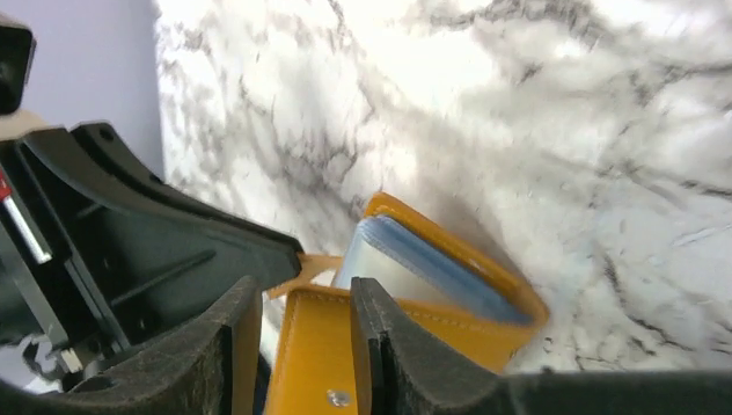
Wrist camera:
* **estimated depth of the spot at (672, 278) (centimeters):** 13.3
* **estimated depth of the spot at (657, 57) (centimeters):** 12.7
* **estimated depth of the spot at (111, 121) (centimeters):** 58.7
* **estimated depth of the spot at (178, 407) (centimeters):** 6.4
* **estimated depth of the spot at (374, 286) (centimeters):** 13.1
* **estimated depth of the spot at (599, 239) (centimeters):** 14.8
